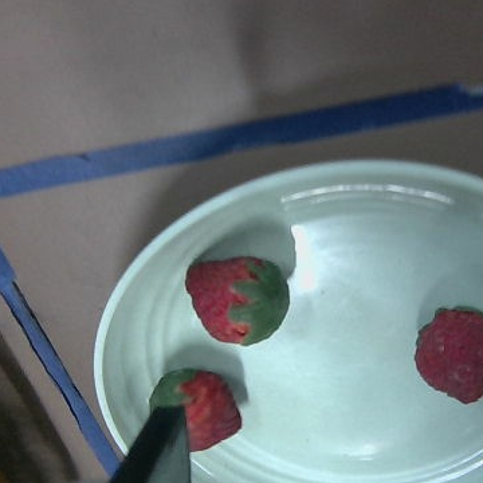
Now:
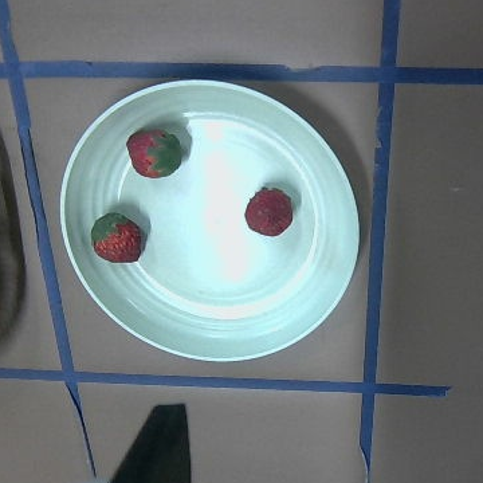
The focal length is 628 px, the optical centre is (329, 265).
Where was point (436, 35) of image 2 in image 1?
out of view
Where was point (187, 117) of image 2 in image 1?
[284, 219]
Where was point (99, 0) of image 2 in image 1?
[69, 37]
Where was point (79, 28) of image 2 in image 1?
[46, 99]
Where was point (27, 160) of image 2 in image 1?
[26, 324]
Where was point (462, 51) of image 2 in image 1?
out of view
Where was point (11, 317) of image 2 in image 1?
out of view
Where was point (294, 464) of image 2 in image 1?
out of view
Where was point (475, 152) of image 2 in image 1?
out of view
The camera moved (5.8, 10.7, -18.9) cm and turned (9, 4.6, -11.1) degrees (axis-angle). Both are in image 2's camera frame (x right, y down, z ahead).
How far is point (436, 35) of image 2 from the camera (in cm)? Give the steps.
Same point in image 1: out of view, so can't triangulate
Depth ≈ 37.7 cm
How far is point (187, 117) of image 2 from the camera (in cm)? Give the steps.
Same point in image 1: (284, 219)
Lens distortion: small
Corrected for the turn = (284, 219) rotated by (-9, -4.6, 11.1) degrees = (233, 305)
Disparity in y = 305 - 117 = 188 px
Pixels from centre = 305 - 265 = 40 px
Depth = (focal length × move down - pixels from centre × move ahead) / disparity = (628 × 10.7 - 40 × (-18.9)) / 188 = (6719.6 - (-756)) / 188 = 7475.6 / 188 = 39.8 cm
